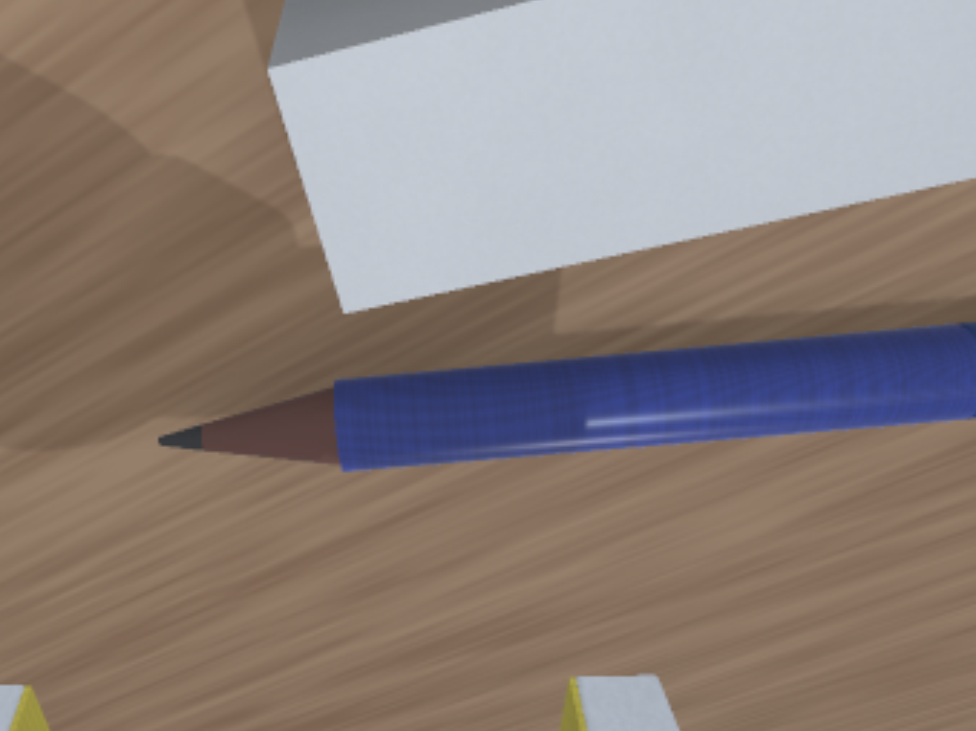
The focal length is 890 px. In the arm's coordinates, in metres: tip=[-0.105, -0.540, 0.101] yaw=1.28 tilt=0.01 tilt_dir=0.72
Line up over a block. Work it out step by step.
Block: at (672, 64)
Spot straight below the gripper: (318, 463)
Offset right in the picture ≈ 0.040 m
Offset up in the picture ≈ 0.068 m
Picture right, in the arm's axes = (cos(yaw), sin(yaw)) = (cos(1.28), sin(1.28)) = (0.287, 0.958)
Picture up, in the arm's axes = (-sin(yaw), cos(yaw)) = (-0.958, 0.287)
Move = offset right * picture right + offset up * picture up = 0.040 * (0.287, 0.958) + 0.068 * (-0.958, 0.287) = (-0.054, 0.058) m
Target = tip + move = (-0.105, -0.540) + (-0.054, 0.058) = (-0.159, -0.482) m
Length of the move = sqrt((-0.054)^2 + 0.058^2) = 0.079 m
Already lined up (within 0.02 m)? 0.079 >= 0.02, so no
